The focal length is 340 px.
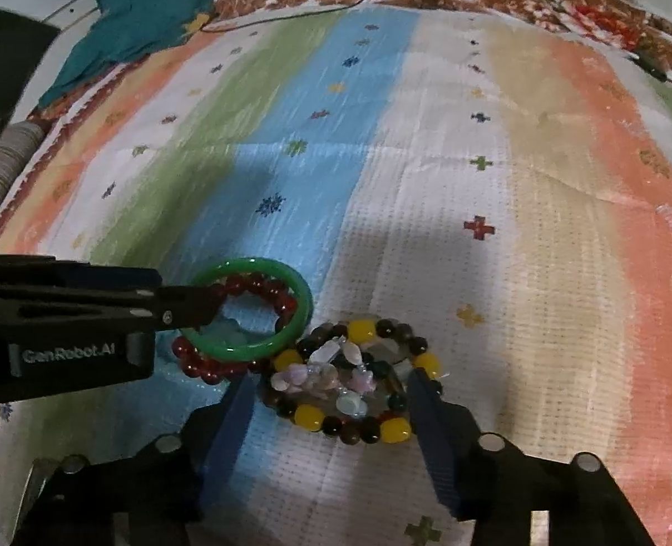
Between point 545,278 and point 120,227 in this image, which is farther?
point 120,227

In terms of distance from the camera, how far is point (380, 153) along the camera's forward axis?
24.8cm

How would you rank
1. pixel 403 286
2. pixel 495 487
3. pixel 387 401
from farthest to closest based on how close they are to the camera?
pixel 403 286 → pixel 387 401 → pixel 495 487

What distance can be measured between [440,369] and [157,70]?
617 millimetres

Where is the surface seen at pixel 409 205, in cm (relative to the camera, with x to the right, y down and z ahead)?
(4.8, -4.4, 21.7)

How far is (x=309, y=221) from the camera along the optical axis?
0.225 meters

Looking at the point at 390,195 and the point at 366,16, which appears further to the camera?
the point at 366,16

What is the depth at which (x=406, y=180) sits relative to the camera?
0.752ft

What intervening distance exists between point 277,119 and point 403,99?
118mm

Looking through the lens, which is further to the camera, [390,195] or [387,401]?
[390,195]

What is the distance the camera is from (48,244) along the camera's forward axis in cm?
27.0

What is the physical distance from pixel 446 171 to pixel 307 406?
180mm

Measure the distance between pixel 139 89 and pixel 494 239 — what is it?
21.61 inches

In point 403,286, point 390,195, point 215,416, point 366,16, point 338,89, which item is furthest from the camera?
point 366,16

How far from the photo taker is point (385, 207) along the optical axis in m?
0.219

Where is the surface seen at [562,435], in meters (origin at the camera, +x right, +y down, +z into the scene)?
(0.116, 0.081, 0.132)

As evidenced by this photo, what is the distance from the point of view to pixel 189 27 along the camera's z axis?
55.0 centimetres

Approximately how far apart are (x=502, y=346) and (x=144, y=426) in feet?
0.688

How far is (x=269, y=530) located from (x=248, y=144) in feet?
0.952

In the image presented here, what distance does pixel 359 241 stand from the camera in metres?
0.210

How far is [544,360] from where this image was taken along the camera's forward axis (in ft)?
0.504

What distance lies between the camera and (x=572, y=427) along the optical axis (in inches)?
5.21

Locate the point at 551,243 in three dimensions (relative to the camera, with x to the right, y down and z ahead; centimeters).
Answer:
(13.6, -2.1, 18.6)
